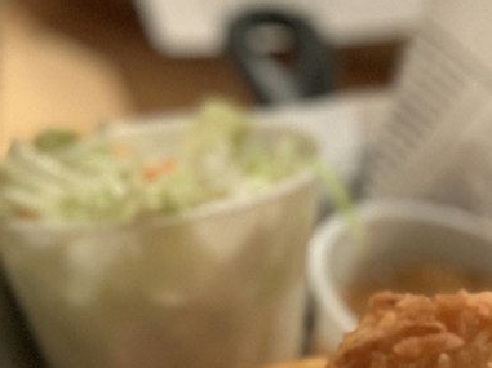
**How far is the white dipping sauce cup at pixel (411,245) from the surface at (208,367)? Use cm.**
6.8 centimetres.

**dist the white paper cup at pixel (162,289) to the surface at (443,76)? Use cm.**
12.3 centimetres.

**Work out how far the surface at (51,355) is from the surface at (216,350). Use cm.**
3.5 centimetres.

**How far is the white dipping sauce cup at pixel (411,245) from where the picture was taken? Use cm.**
63.6 centimetres.

